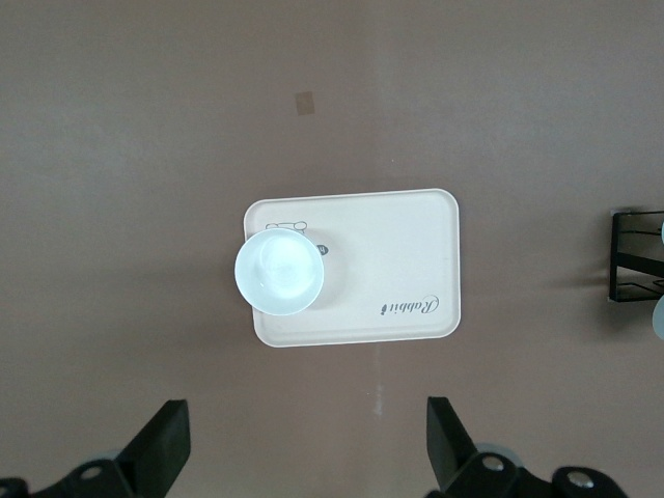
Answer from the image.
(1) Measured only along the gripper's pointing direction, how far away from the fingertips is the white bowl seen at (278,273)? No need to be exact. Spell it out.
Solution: forty-one centimetres
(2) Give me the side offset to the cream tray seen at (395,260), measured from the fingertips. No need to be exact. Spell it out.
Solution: ten centimetres right
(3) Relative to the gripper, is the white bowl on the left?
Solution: yes
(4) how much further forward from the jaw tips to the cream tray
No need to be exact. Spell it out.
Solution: forty-two centimetres
